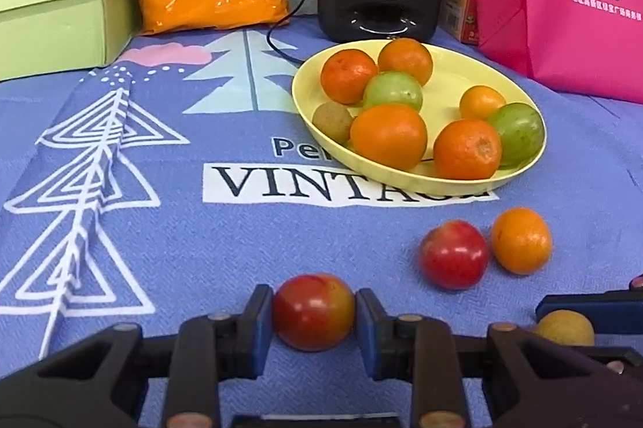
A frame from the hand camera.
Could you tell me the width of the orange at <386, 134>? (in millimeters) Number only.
44
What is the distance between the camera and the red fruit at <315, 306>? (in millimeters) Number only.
139
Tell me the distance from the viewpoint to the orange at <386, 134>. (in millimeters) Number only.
233
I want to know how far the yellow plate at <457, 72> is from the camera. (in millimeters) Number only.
351
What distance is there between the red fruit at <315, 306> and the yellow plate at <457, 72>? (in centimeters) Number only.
28.5
